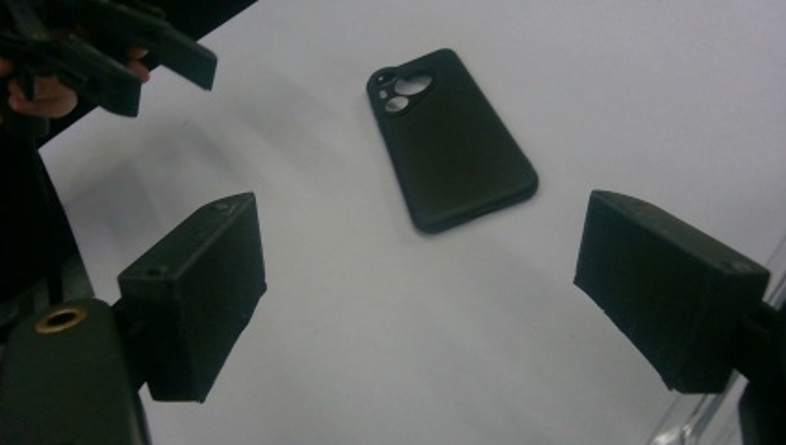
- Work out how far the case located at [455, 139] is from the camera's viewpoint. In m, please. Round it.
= 0.26
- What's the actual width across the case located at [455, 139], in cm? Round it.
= 8
